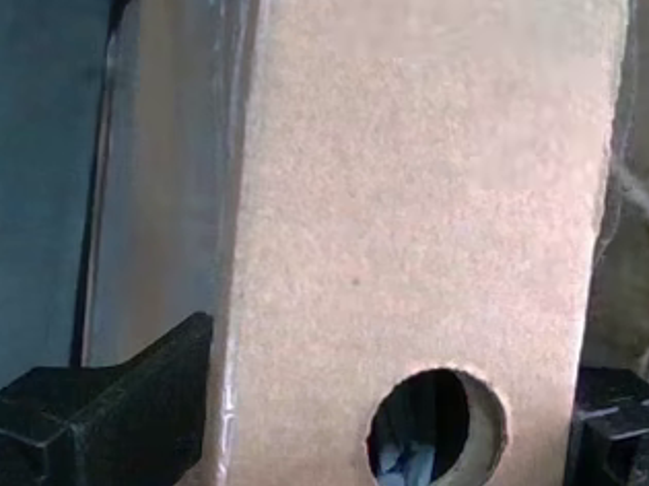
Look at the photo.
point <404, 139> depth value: 0.12 meters
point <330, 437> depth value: 0.12 meters
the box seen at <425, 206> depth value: 0.12 meters
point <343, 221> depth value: 0.12 meters
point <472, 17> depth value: 0.12 meters
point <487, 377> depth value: 0.12 meters
